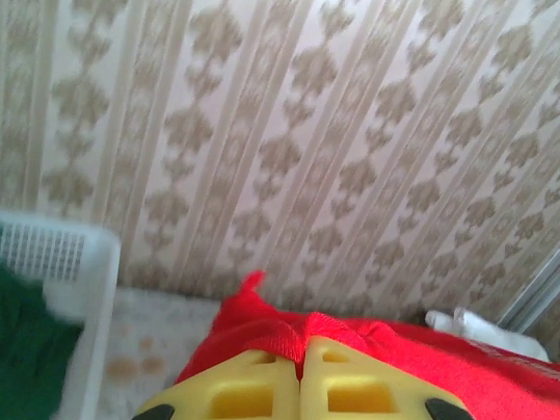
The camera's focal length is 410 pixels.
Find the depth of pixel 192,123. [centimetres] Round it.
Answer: Approx. 57 cm.
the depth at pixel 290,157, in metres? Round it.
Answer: Approx. 0.63 m.
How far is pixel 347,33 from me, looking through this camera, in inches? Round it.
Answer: Approx. 21 in.
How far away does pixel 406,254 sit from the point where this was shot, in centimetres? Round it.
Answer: Approx. 79 cm.
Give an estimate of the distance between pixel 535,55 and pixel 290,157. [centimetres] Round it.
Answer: Approx. 41 cm.
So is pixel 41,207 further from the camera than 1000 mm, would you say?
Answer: Nope.
